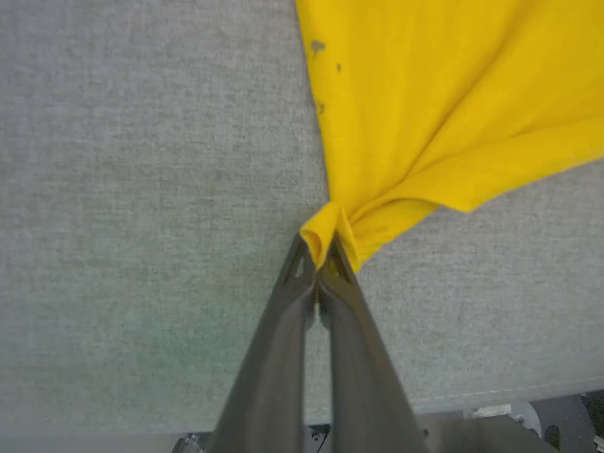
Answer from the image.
> At which pixel can you see the garment, and how far away, in cm? Format: JSON
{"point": [469, 94], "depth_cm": 10.8}
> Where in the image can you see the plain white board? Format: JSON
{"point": null}
